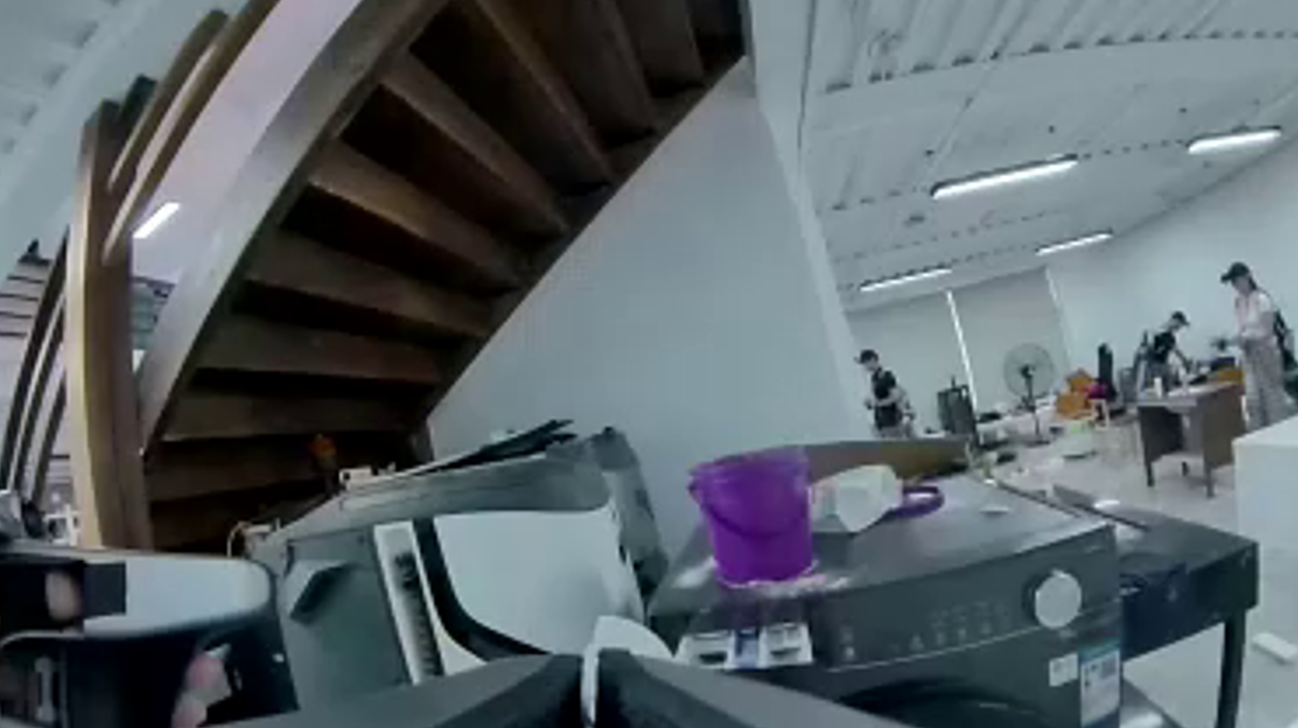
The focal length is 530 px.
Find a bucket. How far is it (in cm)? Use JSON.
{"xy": [750, 516], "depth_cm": 66.1}
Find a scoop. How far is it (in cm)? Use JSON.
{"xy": [855, 502], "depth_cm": 81.0}
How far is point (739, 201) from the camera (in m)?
2.039
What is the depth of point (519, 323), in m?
2.224
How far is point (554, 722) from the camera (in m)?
0.094
